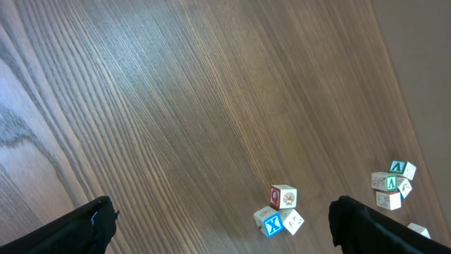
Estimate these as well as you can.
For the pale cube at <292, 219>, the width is 0.03 metres.
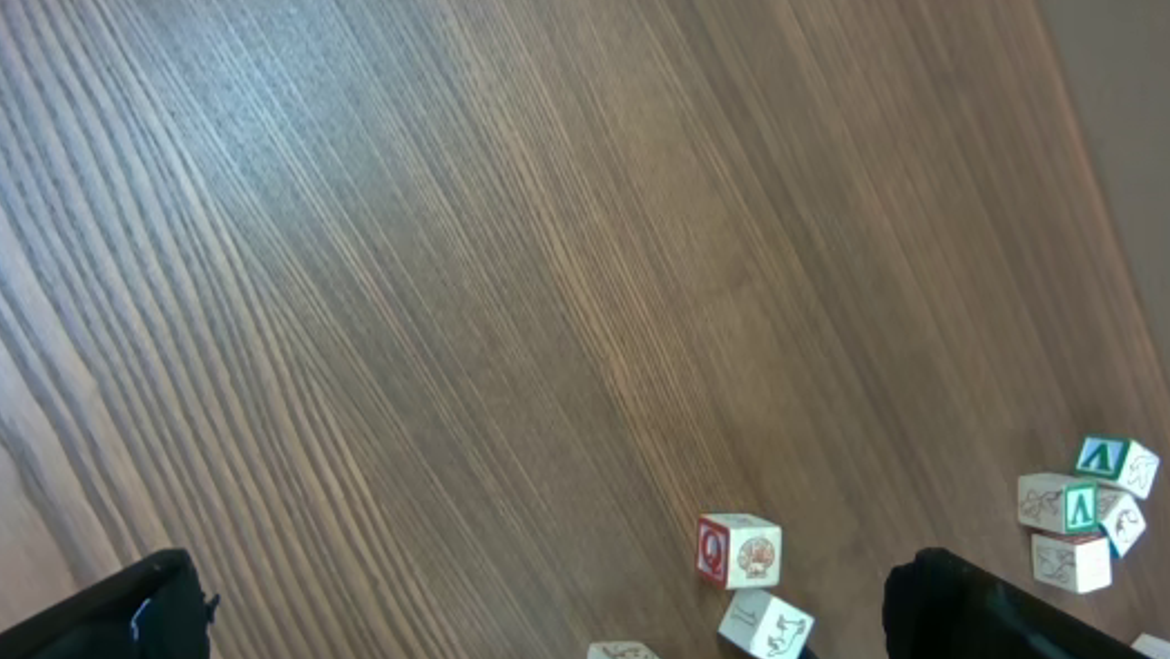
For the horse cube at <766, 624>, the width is 0.04 metres.
